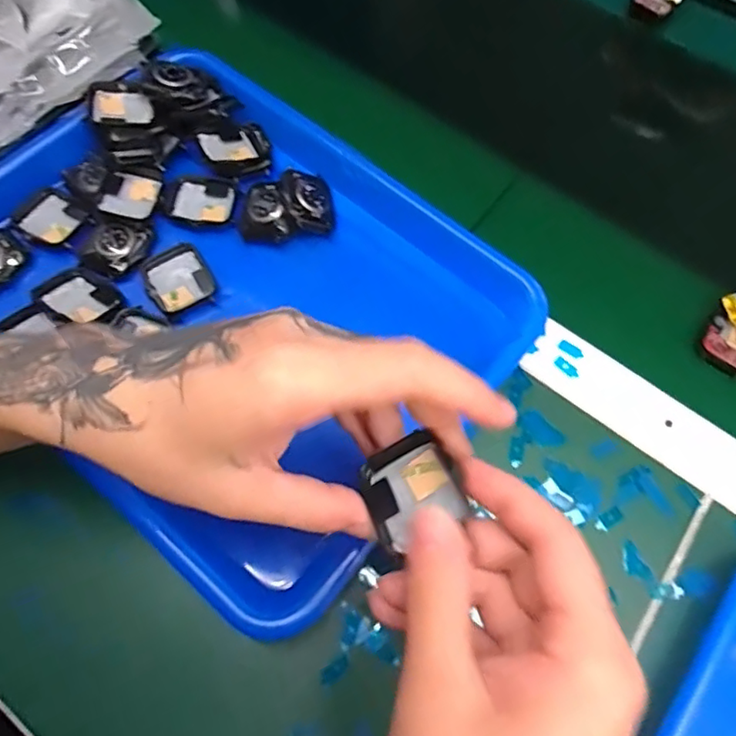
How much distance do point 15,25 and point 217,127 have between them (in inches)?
5.06

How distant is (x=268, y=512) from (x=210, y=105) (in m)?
0.299

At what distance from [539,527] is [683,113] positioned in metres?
0.728

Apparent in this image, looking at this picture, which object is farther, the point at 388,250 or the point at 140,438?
the point at 388,250

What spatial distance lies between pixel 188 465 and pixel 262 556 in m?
0.112

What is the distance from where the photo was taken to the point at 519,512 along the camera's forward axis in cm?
20.8

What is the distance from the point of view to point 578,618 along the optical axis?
18.2cm

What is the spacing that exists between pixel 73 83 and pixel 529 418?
367mm

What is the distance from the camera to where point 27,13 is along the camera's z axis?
35.6 cm

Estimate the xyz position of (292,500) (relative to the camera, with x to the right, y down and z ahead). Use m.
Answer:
(-0.027, 0.048, 0.221)

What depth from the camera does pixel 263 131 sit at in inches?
16.13

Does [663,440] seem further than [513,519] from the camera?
Yes

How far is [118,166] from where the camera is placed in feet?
1.260

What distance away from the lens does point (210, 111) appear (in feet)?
1.270

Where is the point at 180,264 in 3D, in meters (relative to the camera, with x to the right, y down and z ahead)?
(-0.119, -0.067, 0.377)

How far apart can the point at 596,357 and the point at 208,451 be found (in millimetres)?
261

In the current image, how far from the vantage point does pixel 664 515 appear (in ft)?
1.097

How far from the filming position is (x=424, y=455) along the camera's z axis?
0.239m

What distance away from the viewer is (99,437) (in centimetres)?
20.7

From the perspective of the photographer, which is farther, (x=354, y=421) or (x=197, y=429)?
(x=354, y=421)

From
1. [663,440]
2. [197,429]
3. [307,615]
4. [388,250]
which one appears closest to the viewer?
[197,429]

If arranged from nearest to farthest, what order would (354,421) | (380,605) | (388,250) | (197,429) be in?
(197,429), (380,605), (354,421), (388,250)

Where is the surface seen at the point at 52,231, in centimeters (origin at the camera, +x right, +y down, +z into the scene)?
(-20.4, -8.9, 38.2)
